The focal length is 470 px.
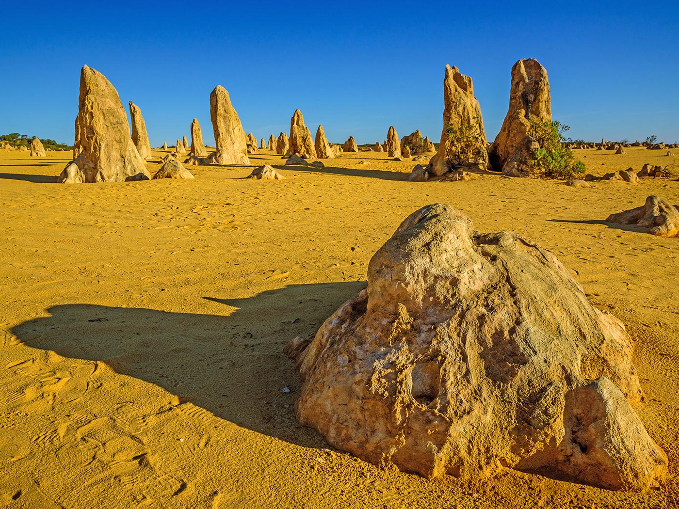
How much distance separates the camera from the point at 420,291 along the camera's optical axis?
7.55ft

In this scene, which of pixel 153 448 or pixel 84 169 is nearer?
pixel 153 448

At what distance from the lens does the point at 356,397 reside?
2.25 metres

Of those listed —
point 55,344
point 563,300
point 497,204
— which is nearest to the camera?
point 563,300

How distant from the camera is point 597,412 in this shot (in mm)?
2105

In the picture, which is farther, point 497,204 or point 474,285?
point 497,204

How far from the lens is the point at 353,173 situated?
56.3 feet

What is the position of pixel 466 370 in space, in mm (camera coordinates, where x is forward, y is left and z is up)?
(2175, -592, -542)

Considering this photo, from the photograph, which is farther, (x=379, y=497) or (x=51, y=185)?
(x=51, y=185)

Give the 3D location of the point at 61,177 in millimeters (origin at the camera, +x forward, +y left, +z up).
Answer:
(13110, 7808, 2172)

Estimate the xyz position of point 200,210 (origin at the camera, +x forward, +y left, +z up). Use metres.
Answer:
(9.23, 2.76, 0.87)

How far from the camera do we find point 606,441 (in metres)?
2.06

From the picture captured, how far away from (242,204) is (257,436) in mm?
7967

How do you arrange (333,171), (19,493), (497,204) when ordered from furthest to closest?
(333,171) > (497,204) > (19,493)

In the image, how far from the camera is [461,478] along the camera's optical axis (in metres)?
2.08

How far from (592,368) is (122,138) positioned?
46.2ft

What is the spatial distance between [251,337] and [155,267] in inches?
99.6

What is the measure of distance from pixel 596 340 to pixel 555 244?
454cm

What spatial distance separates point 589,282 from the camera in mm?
4846

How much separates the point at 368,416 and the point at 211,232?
5.80 meters

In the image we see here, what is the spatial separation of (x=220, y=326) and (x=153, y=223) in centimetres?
487

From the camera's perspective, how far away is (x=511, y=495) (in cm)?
202

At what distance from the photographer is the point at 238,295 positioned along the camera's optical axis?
4.59 metres
